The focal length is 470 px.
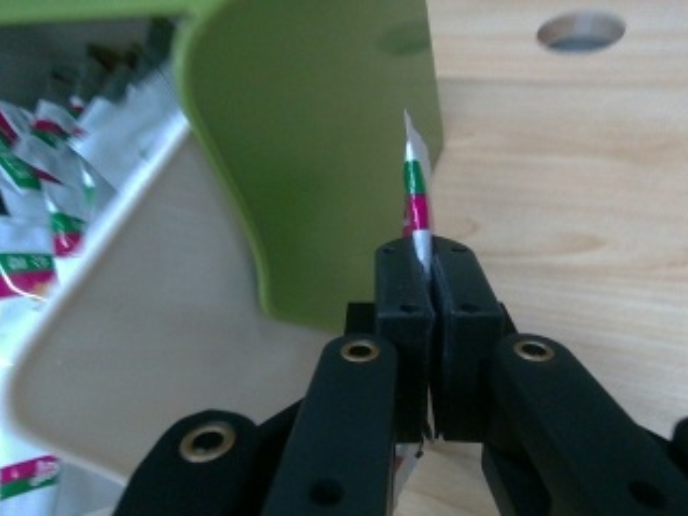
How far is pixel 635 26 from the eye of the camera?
0.873 feet

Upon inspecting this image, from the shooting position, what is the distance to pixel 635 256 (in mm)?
174

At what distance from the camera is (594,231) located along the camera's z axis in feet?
0.613

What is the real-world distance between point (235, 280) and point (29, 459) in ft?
0.224

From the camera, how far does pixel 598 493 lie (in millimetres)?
45

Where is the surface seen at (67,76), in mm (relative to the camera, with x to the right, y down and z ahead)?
(-104, -69, 183)

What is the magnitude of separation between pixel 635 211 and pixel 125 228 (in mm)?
191

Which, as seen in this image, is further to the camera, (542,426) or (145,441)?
(145,441)

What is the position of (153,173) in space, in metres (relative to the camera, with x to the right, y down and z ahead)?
(-0.033, -0.015, 0.084)

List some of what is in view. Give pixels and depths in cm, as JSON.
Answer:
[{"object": "green lid", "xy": [317, 138], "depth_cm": 12.7}, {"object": "box wall", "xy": [155, 323], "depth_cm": 9.0}]

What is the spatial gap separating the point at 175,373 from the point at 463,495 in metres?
0.098

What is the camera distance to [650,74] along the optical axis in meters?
0.236

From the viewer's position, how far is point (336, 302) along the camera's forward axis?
15.1 centimetres

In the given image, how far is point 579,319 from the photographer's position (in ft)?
0.544

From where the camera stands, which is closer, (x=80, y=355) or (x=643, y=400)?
(x=80, y=355)

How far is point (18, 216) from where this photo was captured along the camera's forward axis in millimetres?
141

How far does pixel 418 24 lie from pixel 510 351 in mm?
158
